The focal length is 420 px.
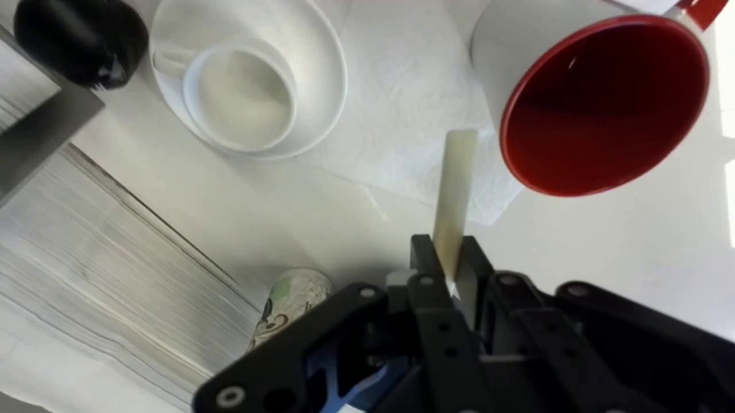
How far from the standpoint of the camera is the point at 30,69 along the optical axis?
278 mm

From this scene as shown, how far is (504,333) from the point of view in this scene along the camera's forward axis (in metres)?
0.11

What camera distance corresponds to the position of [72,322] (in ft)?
0.91

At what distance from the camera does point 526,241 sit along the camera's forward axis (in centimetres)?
38.5

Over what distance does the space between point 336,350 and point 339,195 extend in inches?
10.03

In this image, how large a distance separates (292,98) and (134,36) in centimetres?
11.3

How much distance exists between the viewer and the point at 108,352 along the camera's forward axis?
292 mm

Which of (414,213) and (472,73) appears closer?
(472,73)

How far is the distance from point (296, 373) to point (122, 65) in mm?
222

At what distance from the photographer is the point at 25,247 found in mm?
261

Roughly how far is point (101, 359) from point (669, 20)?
0.37m

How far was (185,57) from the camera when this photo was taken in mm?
252

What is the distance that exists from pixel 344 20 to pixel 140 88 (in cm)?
14.7

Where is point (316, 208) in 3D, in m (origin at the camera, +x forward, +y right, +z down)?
(0.361, -0.046, -0.001)

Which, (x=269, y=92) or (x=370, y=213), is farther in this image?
(x=370, y=213)

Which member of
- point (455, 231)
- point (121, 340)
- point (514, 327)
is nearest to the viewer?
point (514, 327)

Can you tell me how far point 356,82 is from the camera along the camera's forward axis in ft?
0.95

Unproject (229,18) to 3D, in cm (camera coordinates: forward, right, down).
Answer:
(25.0, -8.3, -11.4)

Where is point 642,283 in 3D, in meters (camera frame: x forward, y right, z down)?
(0.419, 0.270, 0.073)

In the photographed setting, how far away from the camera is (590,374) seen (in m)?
0.08

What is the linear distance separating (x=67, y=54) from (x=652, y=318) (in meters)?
0.29

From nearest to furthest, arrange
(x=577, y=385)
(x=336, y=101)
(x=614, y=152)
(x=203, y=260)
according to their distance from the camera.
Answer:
(x=577, y=385)
(x=614, y=152)
(x=336, y=101)
(x=203, y=260)
